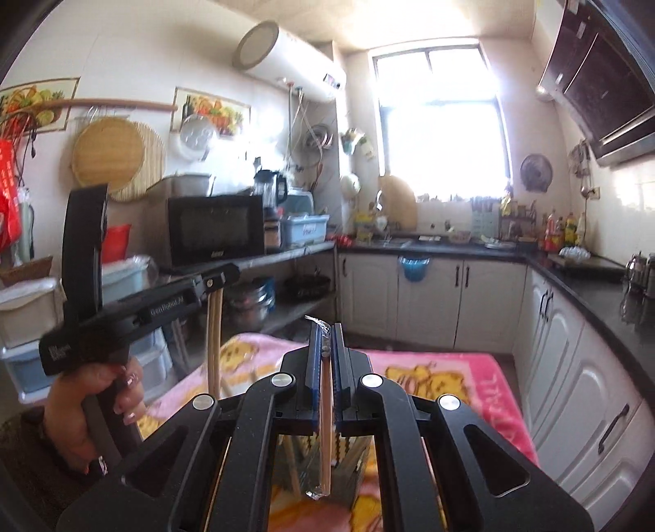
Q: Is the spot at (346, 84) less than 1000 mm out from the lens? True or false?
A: False.
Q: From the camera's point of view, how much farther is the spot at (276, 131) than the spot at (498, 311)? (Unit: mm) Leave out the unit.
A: 411
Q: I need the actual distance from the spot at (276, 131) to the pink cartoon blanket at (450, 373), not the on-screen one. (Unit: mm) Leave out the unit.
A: 1821
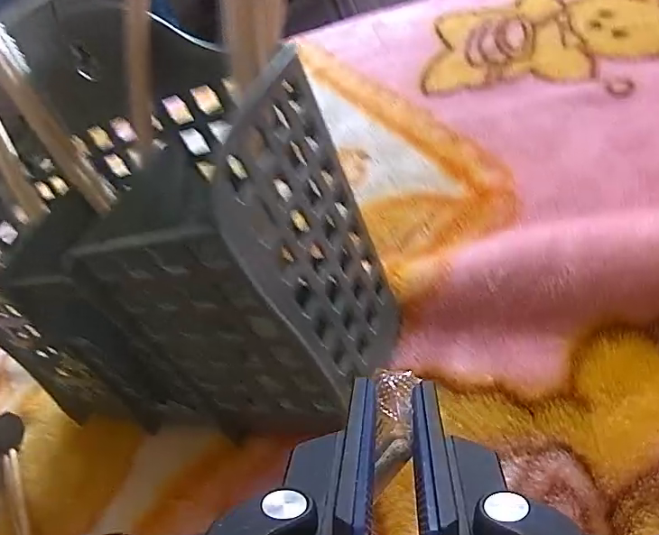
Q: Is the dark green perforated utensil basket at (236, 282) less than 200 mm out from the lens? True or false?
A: True.
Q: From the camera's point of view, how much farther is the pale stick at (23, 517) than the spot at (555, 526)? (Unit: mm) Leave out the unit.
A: 164
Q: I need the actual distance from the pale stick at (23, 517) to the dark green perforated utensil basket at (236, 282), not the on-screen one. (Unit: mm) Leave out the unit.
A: 206
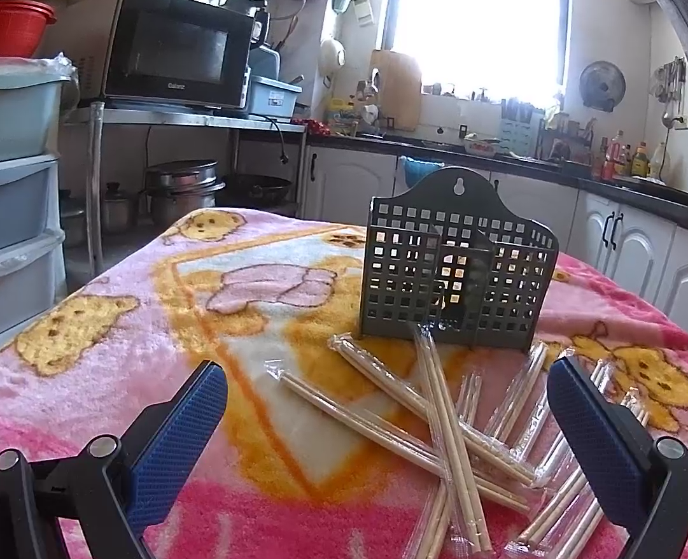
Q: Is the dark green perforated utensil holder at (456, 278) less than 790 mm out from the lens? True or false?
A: True.
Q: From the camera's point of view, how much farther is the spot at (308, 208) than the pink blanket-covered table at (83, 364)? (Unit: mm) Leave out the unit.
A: 1559
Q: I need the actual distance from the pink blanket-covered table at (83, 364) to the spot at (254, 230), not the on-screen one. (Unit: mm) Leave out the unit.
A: 454
